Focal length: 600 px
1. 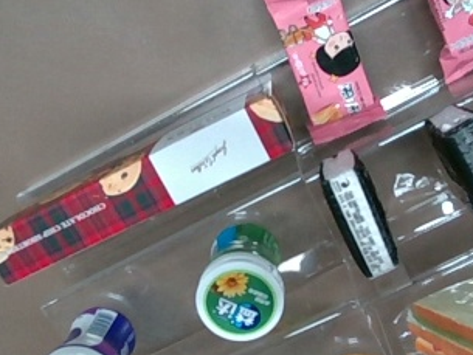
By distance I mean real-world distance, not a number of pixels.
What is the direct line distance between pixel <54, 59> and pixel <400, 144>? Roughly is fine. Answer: 0.30 m
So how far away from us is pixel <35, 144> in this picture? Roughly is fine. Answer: 0.53 m
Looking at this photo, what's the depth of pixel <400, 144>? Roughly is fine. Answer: 0.49 m
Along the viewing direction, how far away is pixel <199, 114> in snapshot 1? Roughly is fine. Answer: 0.50 m
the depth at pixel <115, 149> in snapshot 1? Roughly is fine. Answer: 0.52 m
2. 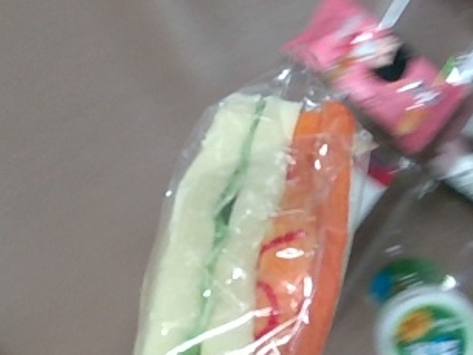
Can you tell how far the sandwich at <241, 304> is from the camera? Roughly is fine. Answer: 0.13 m
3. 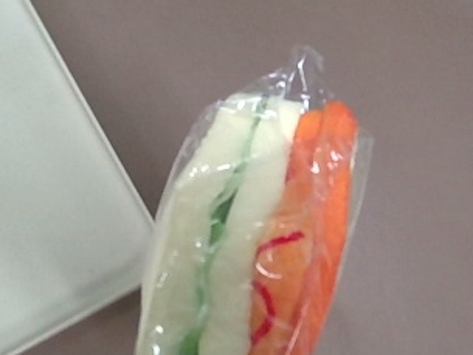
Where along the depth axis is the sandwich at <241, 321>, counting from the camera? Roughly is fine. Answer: 0.13 m
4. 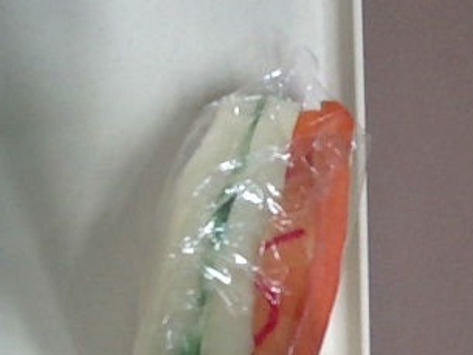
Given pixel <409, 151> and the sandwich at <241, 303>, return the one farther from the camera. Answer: Pixel <409, 151>
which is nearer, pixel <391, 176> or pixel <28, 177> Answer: Pixel <28, 177>
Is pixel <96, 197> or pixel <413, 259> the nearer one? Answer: Pixel <96, 197>
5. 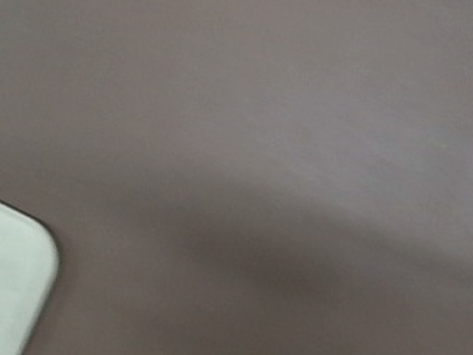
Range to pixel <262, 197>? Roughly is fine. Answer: 0.44 m
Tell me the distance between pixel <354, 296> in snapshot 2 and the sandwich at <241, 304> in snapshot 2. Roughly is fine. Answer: 0.34 m
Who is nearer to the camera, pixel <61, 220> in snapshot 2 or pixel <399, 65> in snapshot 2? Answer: Pixel <399, 65> in snapshot 2
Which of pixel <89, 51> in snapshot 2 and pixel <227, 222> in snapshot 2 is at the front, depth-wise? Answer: Pixel <227, 222> in snapshot 2
